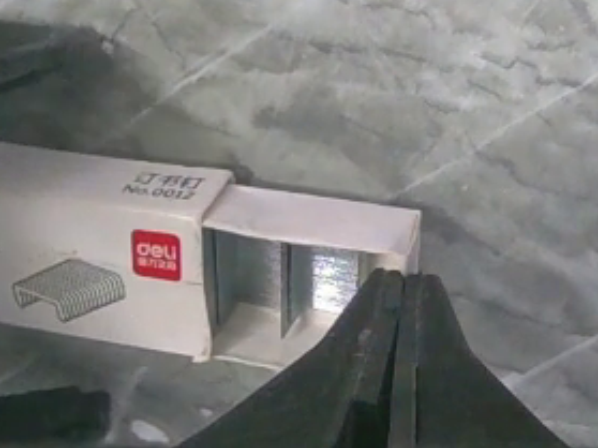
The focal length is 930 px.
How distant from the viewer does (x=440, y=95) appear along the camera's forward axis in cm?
14.9

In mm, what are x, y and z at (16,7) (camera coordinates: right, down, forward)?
(-49, -38, 170)

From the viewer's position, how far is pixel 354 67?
0.152 metres

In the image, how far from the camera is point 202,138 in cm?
16.8

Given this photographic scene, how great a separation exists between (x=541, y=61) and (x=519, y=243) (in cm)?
3.2

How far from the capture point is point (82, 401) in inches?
7.78

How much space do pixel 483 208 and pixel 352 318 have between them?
4.6 centimetres

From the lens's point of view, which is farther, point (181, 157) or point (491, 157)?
point (181, 157)

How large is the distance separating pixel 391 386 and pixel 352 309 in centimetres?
2.8

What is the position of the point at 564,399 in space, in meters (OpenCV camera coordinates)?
(0.048, 0.032, 0.165)

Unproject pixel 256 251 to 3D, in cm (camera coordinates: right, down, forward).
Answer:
(-0.7, 0.5, 16.4)

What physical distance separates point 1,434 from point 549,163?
0.117 metres

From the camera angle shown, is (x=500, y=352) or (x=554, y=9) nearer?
(x=554, y=9)

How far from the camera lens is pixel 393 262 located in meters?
0.154

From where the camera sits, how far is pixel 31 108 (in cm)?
17.8

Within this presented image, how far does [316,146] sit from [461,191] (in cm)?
2.6

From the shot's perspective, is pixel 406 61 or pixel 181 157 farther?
pixel 181 157

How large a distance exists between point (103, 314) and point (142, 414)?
4.2 cm

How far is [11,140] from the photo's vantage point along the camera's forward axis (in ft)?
0.599

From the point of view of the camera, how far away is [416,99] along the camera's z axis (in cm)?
15.1

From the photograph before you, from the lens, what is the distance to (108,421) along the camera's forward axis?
0.202 m
